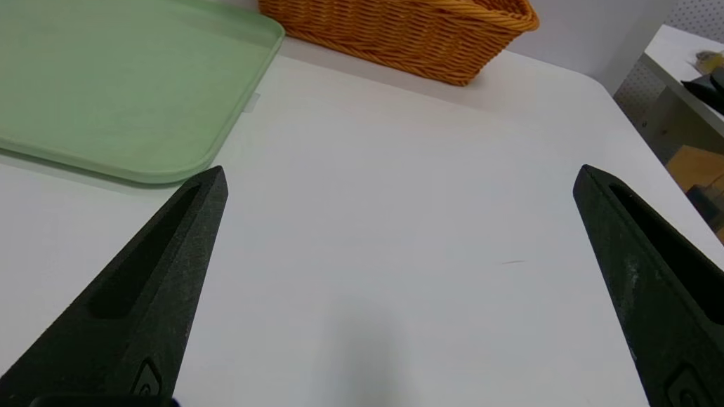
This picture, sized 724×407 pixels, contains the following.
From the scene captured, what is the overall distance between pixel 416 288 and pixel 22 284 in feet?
0.614

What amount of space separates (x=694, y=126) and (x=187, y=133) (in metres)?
0.939

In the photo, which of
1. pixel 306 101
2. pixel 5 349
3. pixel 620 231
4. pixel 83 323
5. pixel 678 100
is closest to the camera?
pixel 83 323

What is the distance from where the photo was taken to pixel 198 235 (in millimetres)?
98

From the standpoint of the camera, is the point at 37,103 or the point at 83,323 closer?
the point at 83,323

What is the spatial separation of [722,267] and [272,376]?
1.141 ft

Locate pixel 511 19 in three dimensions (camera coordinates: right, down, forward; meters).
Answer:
(0.131, -0.162, 0.397)

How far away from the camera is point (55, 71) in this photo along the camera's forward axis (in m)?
0.313

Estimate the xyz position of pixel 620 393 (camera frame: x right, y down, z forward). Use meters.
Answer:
(0.134, 0.098, 0.235)

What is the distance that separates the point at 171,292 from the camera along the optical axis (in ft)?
0.274

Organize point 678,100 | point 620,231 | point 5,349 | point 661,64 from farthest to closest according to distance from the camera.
1. point 678,100
2. point 661,64
3. point 5,349
4. point 620,231

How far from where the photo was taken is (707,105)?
657 millimetres

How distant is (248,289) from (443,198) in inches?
6.17

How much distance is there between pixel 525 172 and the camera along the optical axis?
0.379 meters

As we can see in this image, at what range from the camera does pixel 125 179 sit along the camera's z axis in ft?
0.843

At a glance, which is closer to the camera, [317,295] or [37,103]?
[317,295]

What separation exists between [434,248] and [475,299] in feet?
0.132

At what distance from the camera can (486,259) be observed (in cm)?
28.6

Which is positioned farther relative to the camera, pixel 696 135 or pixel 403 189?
pixel 696 135

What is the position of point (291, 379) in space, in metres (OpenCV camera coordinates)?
(-0.030, 0.076, 0.196)

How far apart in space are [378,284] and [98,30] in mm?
316

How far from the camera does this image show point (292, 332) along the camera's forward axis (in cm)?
21.3

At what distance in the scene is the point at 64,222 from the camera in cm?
22.5
